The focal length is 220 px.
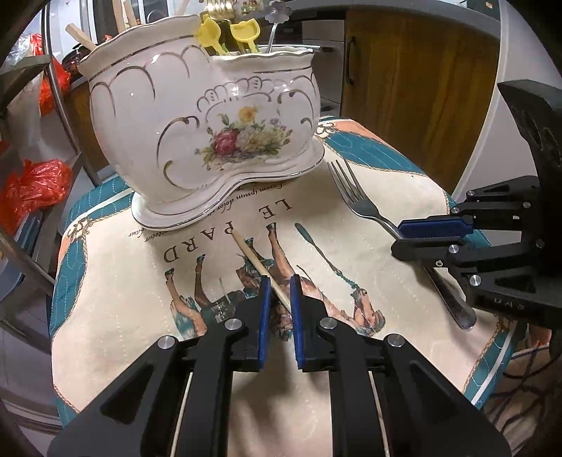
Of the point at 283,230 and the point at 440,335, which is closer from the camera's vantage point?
the point at 440,335

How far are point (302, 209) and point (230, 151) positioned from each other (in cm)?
7.4

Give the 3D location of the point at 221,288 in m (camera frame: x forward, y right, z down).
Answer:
(0.133, -0.037, 0.037)

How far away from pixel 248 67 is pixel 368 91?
1.679 feet

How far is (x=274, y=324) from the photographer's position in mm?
117

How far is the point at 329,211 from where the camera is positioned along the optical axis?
173mm

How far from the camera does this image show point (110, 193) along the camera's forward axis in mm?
190

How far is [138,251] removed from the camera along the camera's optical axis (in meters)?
0.153

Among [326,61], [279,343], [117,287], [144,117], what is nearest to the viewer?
[144,117]

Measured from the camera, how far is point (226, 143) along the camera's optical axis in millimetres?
132

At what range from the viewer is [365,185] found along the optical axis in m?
0.191

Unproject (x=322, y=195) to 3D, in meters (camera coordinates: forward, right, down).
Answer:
(0.185, 0.038, -0.030)

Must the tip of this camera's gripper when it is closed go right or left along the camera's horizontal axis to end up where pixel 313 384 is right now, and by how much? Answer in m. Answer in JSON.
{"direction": "right", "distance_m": 0.019}

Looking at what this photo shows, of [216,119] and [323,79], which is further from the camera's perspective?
[323,79]

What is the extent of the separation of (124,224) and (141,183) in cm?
8.5

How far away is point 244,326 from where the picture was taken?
3.09 inches

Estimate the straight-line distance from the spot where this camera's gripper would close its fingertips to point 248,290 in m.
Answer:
0.019

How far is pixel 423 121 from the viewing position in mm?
362

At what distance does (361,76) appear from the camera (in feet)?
1.449

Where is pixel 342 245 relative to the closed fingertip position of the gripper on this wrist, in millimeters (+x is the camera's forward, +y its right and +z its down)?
(21, 47, -24)

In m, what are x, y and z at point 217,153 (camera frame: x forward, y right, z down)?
(0.133, -0.040, -0.051)

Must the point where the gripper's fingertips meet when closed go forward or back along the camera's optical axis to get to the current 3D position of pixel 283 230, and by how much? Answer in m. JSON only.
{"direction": "forward", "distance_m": 0.032}

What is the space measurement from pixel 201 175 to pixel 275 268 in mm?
80

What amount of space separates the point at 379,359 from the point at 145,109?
0.152 meters

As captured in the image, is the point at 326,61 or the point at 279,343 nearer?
the point at 279,343

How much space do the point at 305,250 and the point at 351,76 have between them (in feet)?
1.900

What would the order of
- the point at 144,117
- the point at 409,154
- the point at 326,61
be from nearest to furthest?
the point at 144,117
the point at 409,154
the point at 326,61
